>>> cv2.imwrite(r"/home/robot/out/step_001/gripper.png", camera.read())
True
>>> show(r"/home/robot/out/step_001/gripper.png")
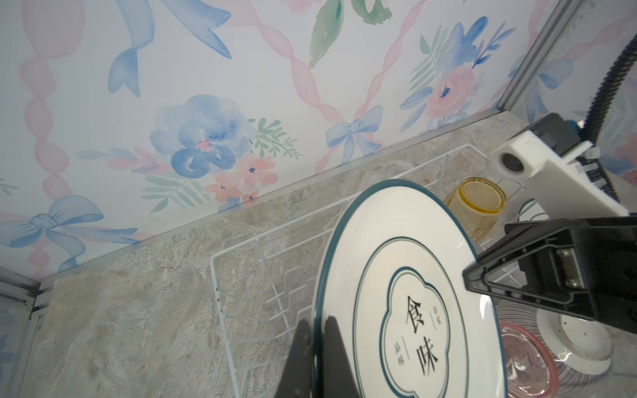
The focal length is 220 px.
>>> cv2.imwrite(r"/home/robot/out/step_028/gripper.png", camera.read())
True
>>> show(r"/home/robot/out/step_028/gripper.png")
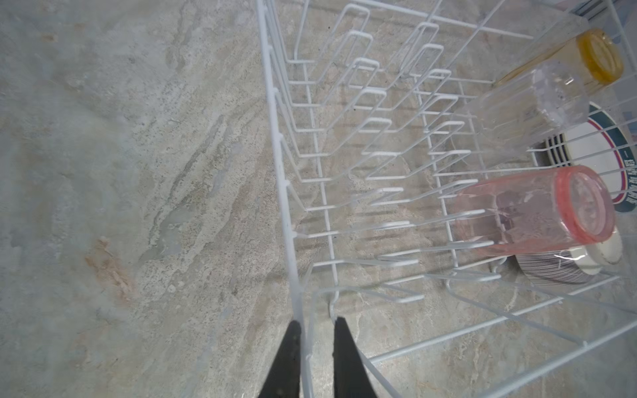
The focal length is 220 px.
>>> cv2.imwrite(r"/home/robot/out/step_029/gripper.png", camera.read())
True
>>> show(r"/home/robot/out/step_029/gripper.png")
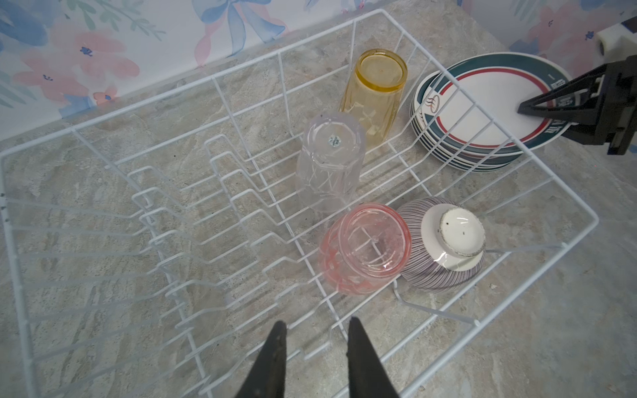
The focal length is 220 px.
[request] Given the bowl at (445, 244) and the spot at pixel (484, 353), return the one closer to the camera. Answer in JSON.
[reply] {"answer": "bowl at (445, 244)"}
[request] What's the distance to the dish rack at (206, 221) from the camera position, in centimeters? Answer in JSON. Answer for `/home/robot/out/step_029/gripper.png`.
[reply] {"answer_cm": 30.6}
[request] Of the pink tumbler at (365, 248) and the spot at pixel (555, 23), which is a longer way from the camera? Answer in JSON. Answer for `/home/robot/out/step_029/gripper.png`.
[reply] {"answer": "spot at pixel (555, 23)"}
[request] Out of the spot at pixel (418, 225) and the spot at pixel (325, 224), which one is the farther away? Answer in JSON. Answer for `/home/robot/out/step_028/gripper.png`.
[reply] {"answer": "spot at pixel (418, 225)"}
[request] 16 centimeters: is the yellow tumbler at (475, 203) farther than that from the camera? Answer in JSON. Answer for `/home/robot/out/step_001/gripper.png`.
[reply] {"answer": true}
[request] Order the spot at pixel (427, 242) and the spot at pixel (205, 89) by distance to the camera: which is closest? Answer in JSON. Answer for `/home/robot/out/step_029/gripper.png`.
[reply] {"answer": "spot at pixel (427, 242)"}
